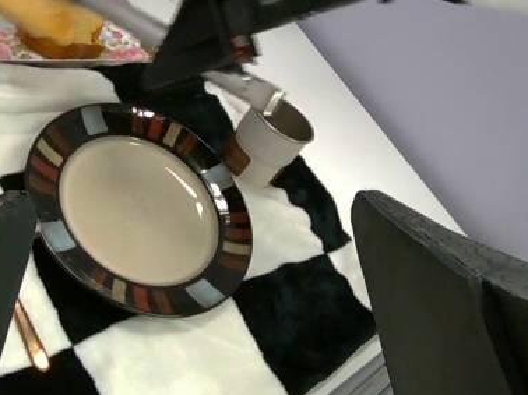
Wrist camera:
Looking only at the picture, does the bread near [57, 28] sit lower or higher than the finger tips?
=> In the picture, the bread near [57, 28] appears higher than the finger tips.
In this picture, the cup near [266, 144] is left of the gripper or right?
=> I'd say right.
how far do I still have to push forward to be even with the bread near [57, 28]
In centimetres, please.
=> 32.8 cm in the pointing direction.
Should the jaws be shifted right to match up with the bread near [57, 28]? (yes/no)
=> no
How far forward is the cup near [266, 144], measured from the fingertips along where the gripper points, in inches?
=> Around 10.8 in to go.
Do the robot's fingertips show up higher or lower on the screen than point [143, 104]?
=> The robot's fingertips are lower in the frame.
